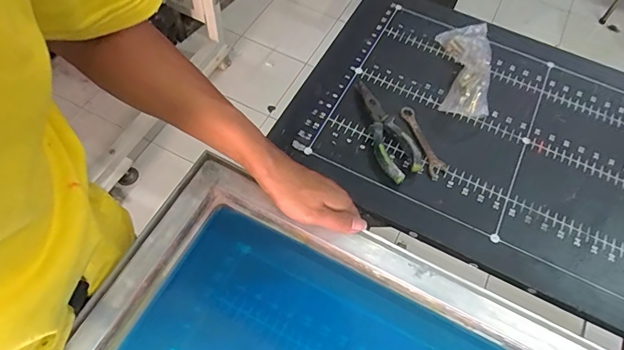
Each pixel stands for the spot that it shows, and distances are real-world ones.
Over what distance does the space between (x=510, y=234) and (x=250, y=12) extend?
193.0 cm

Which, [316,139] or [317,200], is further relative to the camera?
[316,139]

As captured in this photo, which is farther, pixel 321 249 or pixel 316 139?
pixel 316 139

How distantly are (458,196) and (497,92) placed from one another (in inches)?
7.76

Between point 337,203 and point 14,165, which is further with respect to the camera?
point 337,203

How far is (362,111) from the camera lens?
592mm

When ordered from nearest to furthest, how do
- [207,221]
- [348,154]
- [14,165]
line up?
[14,165], [207,221], [348,154]

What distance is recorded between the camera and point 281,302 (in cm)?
46.4

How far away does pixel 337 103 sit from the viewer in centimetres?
61.2

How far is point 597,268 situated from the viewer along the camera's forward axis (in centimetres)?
50.8

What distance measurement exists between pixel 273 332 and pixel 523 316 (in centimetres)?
25.8

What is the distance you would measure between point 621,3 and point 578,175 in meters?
2.258

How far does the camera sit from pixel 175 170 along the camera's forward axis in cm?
157.6

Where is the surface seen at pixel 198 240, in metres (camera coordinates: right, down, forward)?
(-0.129, 0.074, 0.494)

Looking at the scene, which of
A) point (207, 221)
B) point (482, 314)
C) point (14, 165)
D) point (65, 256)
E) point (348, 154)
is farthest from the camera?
point (348, 154)

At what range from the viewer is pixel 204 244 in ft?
1.612

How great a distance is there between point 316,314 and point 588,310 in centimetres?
30.4

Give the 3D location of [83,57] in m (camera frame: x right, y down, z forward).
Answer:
(-0.221, -0.114, 0.420)

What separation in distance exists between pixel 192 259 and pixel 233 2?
76.76 inches

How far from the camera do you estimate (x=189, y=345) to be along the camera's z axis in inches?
17.29

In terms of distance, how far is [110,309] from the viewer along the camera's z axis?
42.7cm

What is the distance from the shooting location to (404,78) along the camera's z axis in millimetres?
635

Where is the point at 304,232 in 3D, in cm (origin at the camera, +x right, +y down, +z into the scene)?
(-0.8, 6.3, 47.5)
